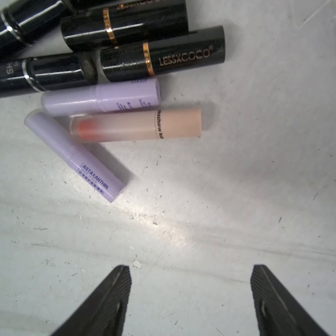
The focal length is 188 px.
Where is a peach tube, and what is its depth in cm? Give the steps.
Pixel: (136, 124)
Endpoints: (70, 130), (201, 121)
Size in pixels = sqrt((201 - 70)^2 + (130 - 121)^2) = 131 px
Physical size: about 9.5 cm
Depth = focal length * physical size / size in pixels = 188 * 9.5 / 131 = 13.6 cm
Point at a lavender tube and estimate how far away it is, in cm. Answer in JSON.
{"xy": [77, 157], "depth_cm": 13.8}
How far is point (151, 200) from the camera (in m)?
0.16
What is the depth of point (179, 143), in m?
0.15
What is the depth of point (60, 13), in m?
0.12
